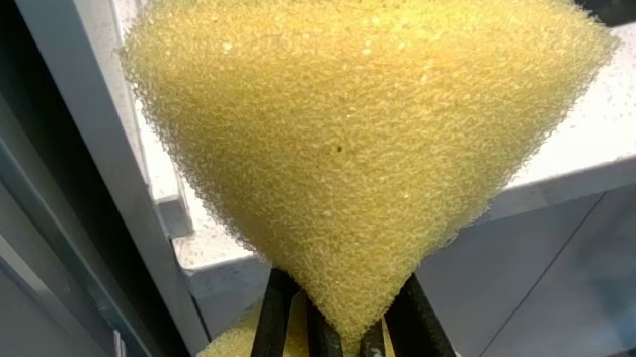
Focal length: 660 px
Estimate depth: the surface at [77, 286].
13.2 in
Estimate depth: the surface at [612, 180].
16.9 in
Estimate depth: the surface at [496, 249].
20.8 in
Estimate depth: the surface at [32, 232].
11.2 in
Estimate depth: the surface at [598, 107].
16.9 in
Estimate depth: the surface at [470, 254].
20.4 in
